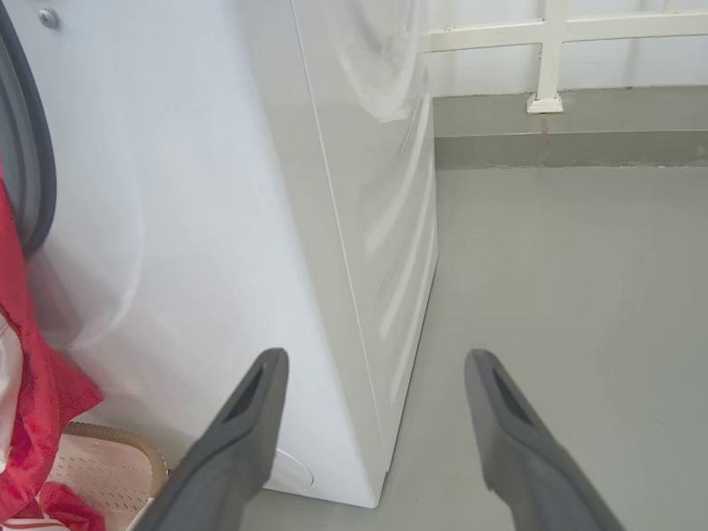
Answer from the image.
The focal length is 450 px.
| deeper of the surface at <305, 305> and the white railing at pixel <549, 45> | white railing at pixel <549, 45> |
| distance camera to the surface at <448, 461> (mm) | 447 |
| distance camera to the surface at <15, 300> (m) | 0.290 |
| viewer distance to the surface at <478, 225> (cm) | 76.3 |
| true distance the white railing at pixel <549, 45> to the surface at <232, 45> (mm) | 828 |
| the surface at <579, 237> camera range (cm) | 70.2 |
